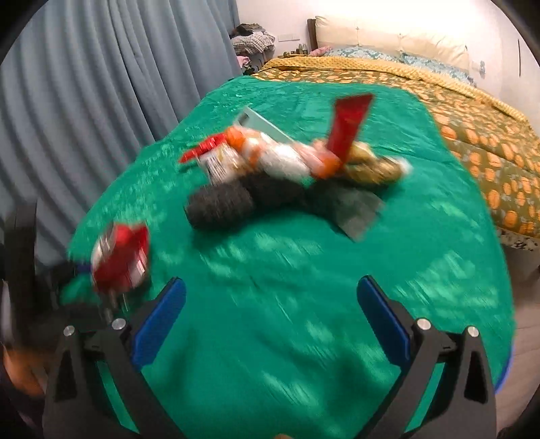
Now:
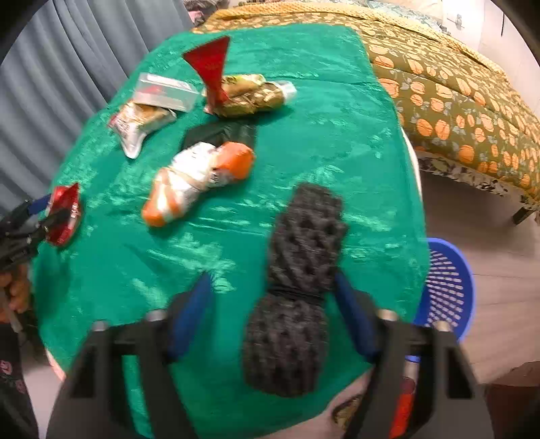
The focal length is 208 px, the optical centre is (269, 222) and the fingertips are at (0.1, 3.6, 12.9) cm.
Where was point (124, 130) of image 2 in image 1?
[218, 174]
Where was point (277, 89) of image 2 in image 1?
[396, 167]
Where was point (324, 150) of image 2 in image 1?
[444, 235]
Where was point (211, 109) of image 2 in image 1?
[326, 174]
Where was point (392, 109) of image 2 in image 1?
[477, 192]
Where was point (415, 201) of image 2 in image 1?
[506, 282]
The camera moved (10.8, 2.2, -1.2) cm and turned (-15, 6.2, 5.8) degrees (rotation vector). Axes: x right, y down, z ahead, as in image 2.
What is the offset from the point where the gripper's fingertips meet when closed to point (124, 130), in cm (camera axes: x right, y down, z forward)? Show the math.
Same point in image 1: (218, 174)
Lens distortion: too large to triangulate
Estimated depth ≈ 20.9 cm
Right of the camera ≈ -19.6 cm
Down from the camera ≈ -12.4 cm
Offset = (right, down, depth) - fingertips = (-19.6, -12.4, 20.9) - (0.1, 3.6, 12.9) = (-19.7, -16.0, 8.0) cm
Would the fingertips close on that exact spot? no
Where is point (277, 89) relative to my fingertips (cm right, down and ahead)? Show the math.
Same point in image 1: (396, 167)
Lens distortion: too large to triangulate
Estimated depth ≈ 19.1 cm
Right of the camera ≈ 0.9 cm
Down from the camera ≈ -14.3 cm
Offset = (right, down, depth) - fingertips = (0.9, -14.3, 19.1) - (0.1, 3.6, 12.9) = (0.8, -17.9, 6.2) cm
Would the fingertips close on that exact spot? no
